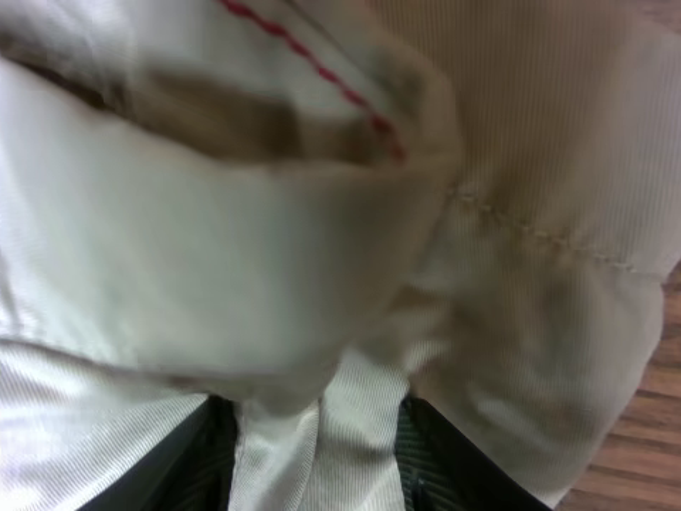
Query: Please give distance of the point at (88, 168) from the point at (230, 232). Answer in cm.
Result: Just about 3.2 cm.
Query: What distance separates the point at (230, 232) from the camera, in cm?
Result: About 9.0 cm from the camera.
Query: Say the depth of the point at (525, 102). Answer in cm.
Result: About 8.1 cm from the camera.
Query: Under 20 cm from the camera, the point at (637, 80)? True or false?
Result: True
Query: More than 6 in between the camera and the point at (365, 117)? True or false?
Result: False
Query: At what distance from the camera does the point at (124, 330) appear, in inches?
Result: Roughly 3.9 in.
